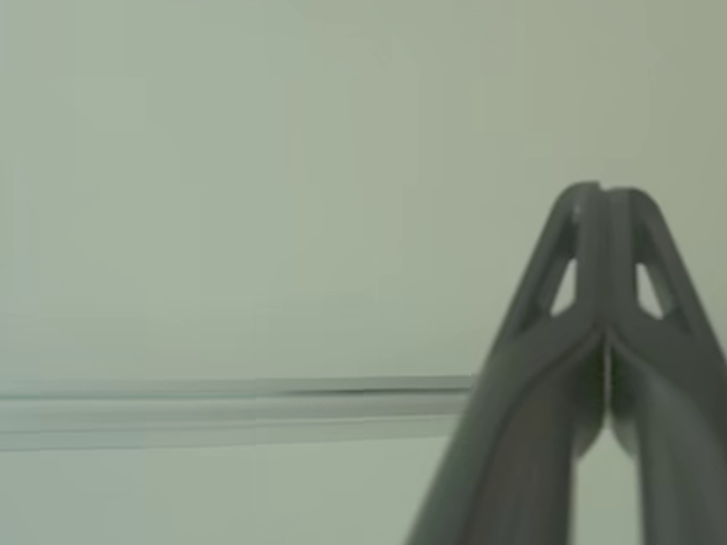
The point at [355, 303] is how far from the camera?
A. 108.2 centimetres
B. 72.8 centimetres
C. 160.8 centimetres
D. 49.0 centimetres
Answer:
A
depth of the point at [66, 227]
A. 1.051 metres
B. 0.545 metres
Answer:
A
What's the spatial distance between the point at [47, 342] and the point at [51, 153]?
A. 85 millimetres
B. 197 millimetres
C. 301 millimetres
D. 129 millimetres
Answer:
C
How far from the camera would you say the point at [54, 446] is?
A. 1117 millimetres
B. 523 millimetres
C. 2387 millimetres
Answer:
A
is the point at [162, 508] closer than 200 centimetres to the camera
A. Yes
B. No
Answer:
A
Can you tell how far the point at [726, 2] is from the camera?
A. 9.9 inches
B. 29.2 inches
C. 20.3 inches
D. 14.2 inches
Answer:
B
